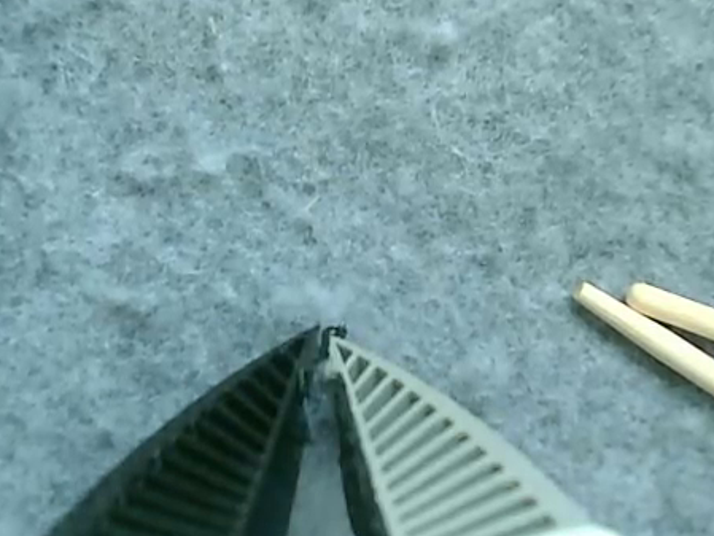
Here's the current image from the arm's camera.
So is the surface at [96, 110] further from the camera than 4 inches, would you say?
Yes
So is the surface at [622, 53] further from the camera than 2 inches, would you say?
Yes
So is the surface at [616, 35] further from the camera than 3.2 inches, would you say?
Yes
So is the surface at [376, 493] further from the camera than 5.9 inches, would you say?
No
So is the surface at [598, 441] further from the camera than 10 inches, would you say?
No
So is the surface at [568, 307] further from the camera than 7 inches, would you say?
No
